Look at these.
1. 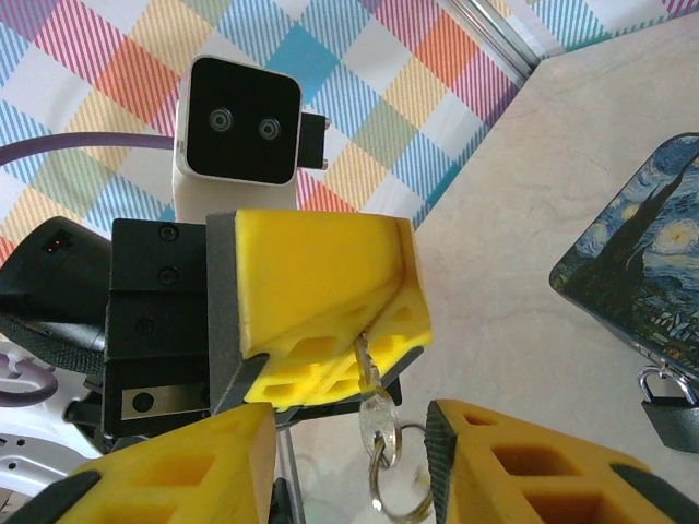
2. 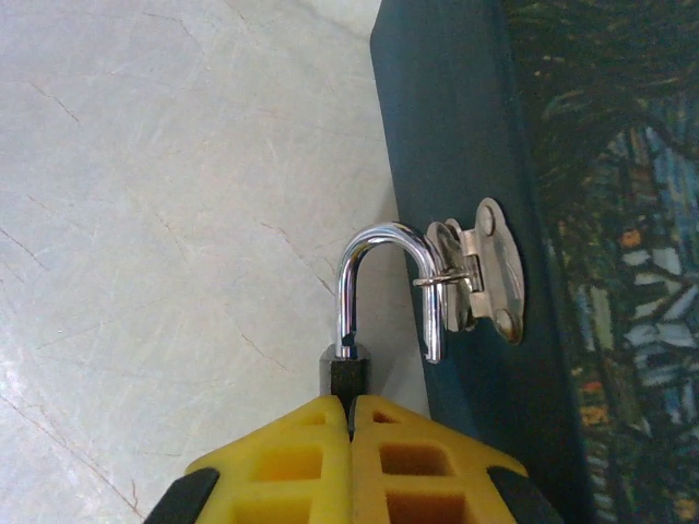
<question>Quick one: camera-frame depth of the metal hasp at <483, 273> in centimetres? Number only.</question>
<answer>7.6</answer>
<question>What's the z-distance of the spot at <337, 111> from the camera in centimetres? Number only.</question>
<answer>13.1</answer>
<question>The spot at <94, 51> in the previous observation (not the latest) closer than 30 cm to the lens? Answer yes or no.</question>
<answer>No.</answer>
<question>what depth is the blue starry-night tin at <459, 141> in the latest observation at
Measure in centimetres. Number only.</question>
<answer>7.9</answer>
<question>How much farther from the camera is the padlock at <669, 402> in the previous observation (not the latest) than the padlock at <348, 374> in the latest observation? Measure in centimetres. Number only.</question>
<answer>14.3</answer>
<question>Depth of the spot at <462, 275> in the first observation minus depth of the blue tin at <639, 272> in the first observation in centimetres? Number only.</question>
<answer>27.8</answer>
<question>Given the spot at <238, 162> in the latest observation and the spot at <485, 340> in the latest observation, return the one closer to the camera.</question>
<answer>spot at <485, 340> in the latest observation</answer>
